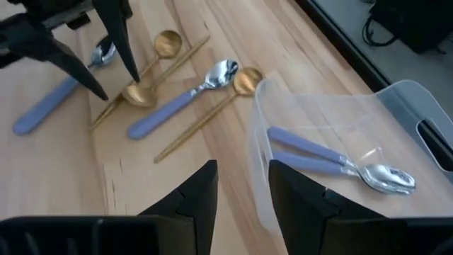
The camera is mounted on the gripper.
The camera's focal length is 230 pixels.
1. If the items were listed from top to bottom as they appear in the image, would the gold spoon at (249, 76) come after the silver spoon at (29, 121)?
No.
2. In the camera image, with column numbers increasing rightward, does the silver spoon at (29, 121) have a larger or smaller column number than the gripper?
Smaller.
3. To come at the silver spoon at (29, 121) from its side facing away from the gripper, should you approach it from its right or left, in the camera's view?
Left.
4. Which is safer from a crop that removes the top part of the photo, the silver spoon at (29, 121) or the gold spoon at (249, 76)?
The silver spoon.
